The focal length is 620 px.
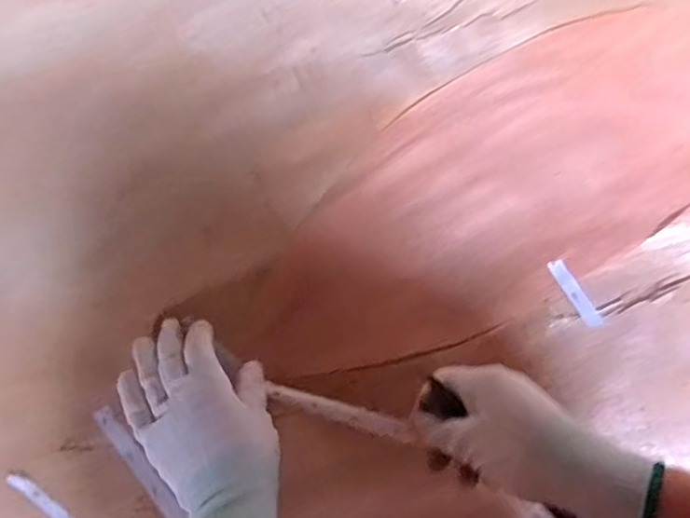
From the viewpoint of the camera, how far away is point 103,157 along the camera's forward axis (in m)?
0.55

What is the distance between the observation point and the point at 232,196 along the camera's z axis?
0.53m

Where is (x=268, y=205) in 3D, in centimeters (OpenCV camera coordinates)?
(-6.6, -4.6, 53.0)

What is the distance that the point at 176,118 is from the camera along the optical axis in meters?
0.55

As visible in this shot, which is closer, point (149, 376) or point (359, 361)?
point (149, 376)

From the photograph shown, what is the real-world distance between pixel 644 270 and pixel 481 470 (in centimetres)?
24.6

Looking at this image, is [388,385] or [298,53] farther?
[298,53]

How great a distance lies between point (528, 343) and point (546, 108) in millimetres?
211

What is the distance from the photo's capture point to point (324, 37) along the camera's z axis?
0.57 metres

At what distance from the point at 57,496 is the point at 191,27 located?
0.41 m

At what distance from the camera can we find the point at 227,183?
0.53 metres

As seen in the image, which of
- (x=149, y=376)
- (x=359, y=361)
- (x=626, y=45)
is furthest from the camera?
(x=626, y=45)

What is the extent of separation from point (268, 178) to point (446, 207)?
0.15 meters

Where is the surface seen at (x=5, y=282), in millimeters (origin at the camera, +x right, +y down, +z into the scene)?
(-288, 20, 523)

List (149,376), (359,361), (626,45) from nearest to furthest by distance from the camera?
(149,376)
(359,361)
(626,45)

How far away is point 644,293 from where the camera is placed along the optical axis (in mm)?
508

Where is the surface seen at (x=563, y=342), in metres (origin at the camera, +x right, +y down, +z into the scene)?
(0.178, 0.068, 0.502)

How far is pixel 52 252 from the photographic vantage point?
1.740 feet

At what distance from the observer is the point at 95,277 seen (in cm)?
52.3

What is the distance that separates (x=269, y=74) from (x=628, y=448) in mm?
439

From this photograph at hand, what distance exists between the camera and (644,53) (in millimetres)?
547

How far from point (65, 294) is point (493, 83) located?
0.42m

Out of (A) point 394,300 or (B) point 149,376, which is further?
(A) point 394,300
